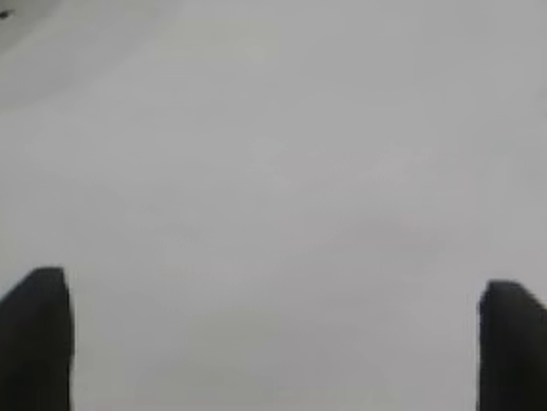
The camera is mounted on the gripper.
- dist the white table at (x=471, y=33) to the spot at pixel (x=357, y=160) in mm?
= 83
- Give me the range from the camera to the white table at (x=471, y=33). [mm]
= 416
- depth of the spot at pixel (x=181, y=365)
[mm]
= 343
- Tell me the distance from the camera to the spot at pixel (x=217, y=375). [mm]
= 342
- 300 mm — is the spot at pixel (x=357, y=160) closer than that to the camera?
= No.
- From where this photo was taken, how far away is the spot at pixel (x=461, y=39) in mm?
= 414
